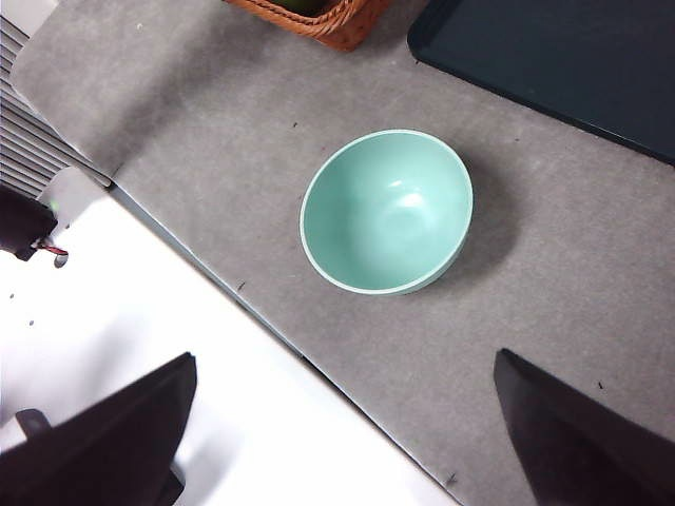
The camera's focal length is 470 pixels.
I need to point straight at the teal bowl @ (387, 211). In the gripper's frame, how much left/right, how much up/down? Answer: Shift 3.2 centimeters to the right and 3.2 centimeters down.
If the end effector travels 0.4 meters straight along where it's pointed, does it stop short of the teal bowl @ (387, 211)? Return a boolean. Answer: False
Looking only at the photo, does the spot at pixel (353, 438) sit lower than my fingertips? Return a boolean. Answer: True.
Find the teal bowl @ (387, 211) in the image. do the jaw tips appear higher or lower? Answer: In the image, the jaw tips appear lower than the teal bowl @ (387, 211).
